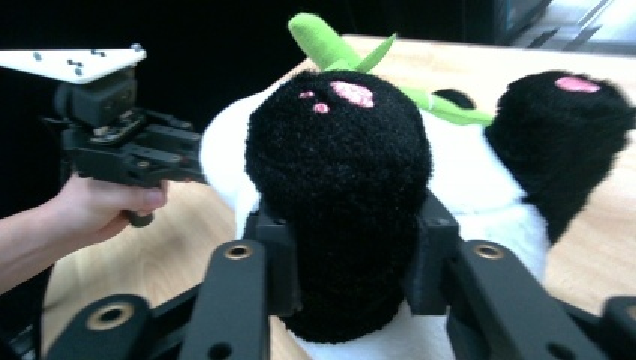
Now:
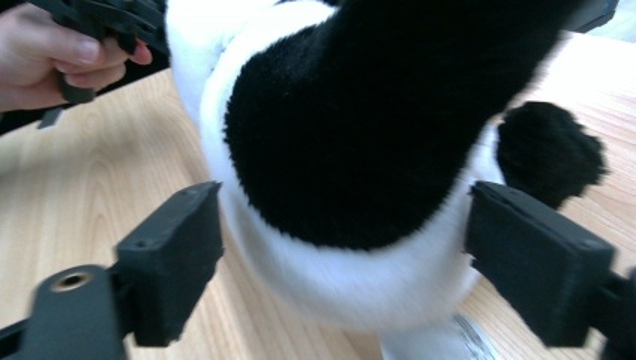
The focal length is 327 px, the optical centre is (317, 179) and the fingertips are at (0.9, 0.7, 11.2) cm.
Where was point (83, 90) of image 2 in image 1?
[147, 216]
